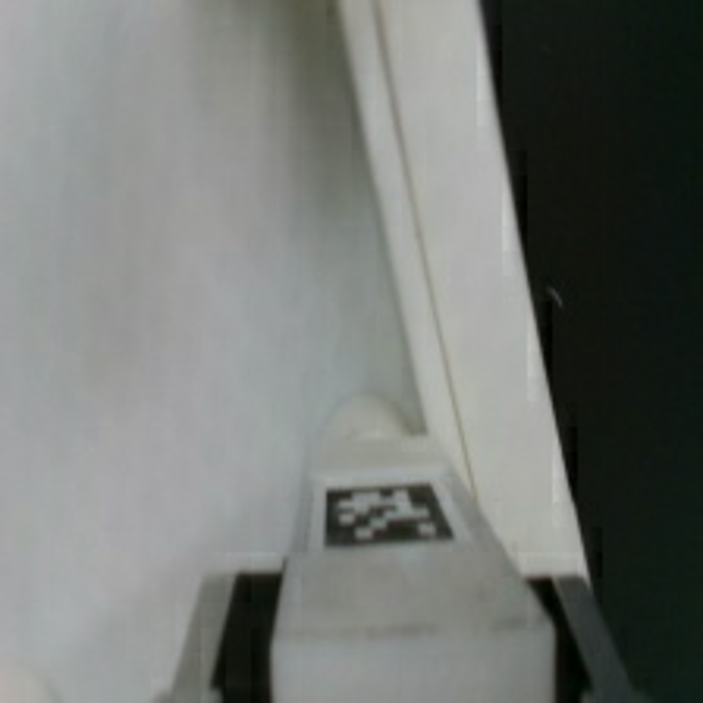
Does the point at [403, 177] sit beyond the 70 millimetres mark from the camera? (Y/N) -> Y.
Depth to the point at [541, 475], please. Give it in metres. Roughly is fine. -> Its depth is about 0.12 metres.
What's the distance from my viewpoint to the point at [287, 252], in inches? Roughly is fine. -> Roughly 5 inches.
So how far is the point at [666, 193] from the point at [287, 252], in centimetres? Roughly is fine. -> approx 11 centimetres
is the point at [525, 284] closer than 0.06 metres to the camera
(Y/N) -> N.
